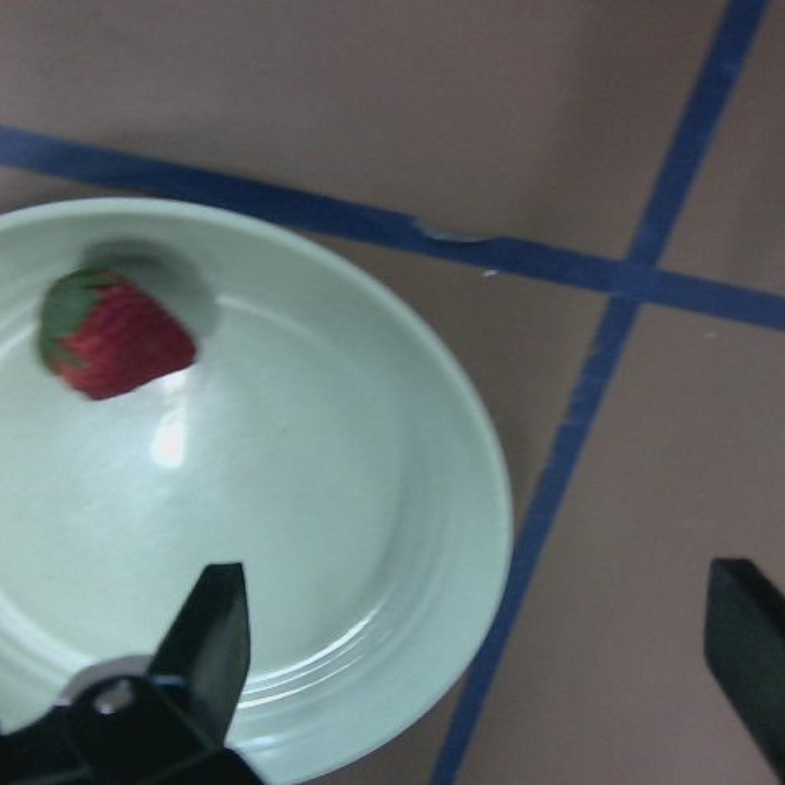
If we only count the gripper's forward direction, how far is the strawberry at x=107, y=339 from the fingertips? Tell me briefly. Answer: Approx. 0.039 m.
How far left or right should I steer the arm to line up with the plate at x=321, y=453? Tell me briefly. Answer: It's 0.042 m left.
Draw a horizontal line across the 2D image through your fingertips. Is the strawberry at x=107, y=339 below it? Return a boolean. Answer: False.
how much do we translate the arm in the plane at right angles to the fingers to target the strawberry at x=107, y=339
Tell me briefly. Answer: 0.091 m left and 0.044 m up, then it's aligned.
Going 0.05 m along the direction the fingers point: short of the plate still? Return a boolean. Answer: True
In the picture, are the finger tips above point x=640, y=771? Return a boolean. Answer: True.
